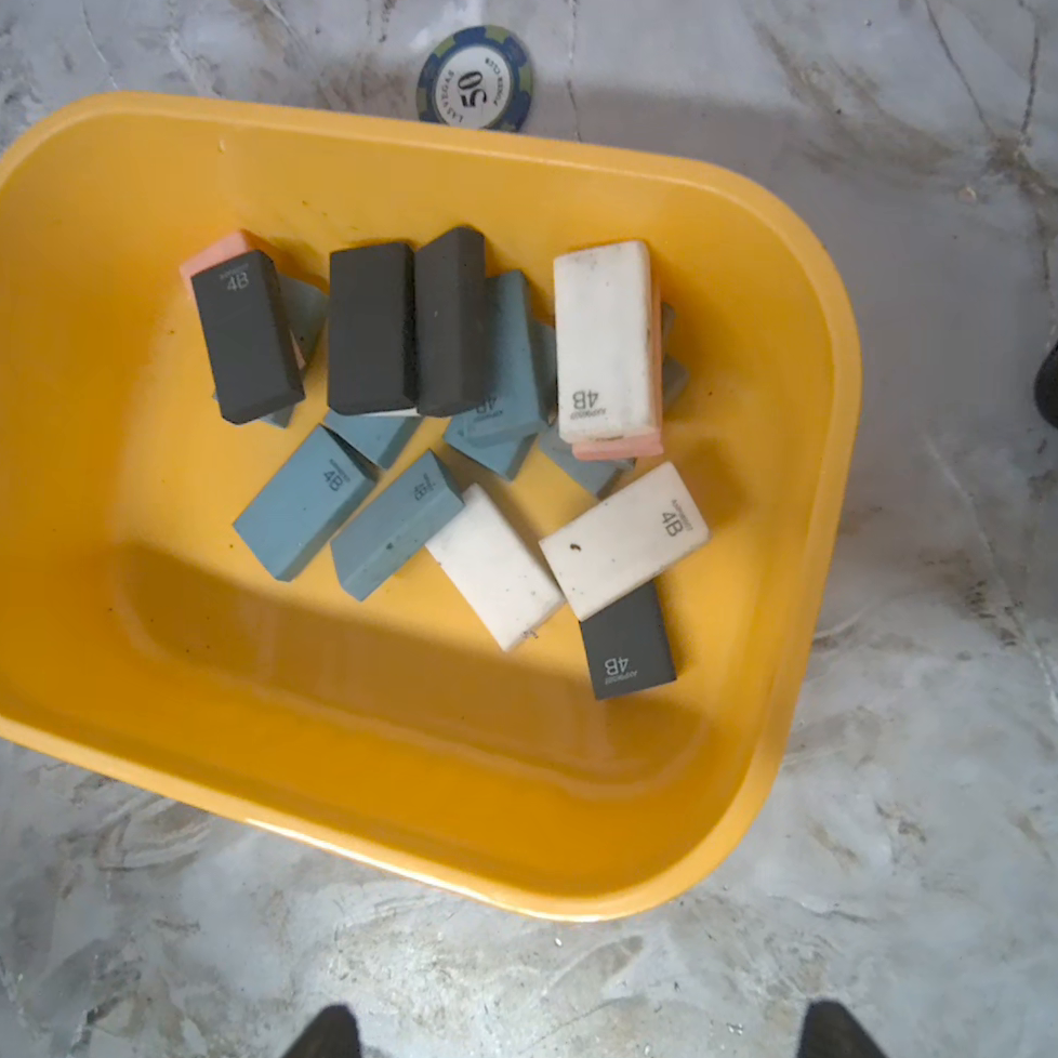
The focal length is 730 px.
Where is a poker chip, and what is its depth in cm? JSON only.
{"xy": [479, 67], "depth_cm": 24.1}
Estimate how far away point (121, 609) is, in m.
0.257
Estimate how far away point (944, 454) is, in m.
0.212
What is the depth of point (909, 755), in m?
0.212
